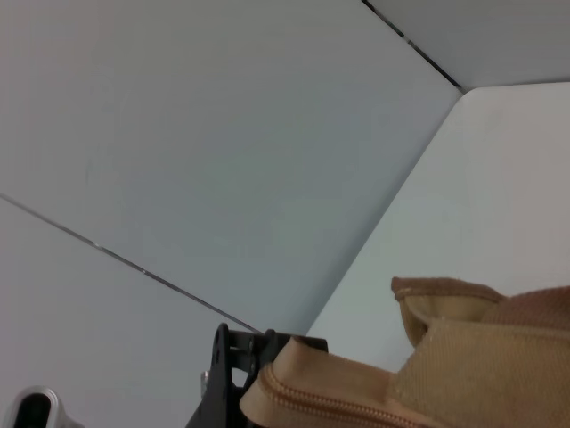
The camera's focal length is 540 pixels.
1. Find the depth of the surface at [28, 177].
I'd say 56.1cm.
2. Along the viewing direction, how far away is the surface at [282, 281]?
About 68.4cm from the camera.
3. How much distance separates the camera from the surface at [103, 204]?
59.2cm from the camera.
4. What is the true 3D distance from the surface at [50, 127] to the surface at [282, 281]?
roughly 31.9cm
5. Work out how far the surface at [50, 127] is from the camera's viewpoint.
Close to 55.7cm.
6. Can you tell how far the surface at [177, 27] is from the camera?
The camera is 57.8cm from the surface at [177, 27].
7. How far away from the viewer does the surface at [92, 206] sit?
Around 58.9cm.
